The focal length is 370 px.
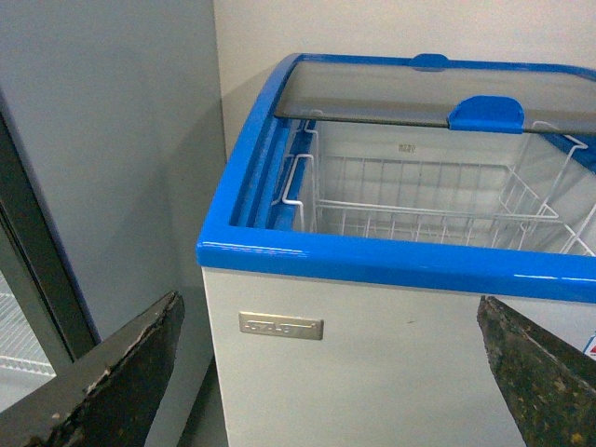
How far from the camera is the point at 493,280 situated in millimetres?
260

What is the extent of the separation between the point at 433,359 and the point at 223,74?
685 mm

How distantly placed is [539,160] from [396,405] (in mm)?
543

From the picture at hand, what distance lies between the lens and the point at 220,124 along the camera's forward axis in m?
0.812

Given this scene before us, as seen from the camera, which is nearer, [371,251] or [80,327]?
[371,251]

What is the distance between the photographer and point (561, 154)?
1.983 feet

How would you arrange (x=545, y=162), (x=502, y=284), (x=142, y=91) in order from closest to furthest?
1. (x=502, y=284)
2. (x=142, y=91)
3. (x=545, y=162)

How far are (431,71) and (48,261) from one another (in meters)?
0.593

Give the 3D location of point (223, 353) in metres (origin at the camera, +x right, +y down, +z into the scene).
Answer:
(-0.068, 0.115, 0.344)

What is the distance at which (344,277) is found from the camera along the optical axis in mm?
274

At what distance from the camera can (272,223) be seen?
350 mm

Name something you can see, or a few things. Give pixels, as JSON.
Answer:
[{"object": "glass-doored cabinet", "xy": [28, 308]}]

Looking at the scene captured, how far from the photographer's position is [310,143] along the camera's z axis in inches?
21.70

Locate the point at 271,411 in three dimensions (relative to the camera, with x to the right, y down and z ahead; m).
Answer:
(-0.026, 0.184, 0.374)

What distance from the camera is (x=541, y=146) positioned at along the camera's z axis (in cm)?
65.6

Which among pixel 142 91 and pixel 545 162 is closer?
pixel 142 91

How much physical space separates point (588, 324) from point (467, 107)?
0.240 metres

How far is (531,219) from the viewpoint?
575 mm
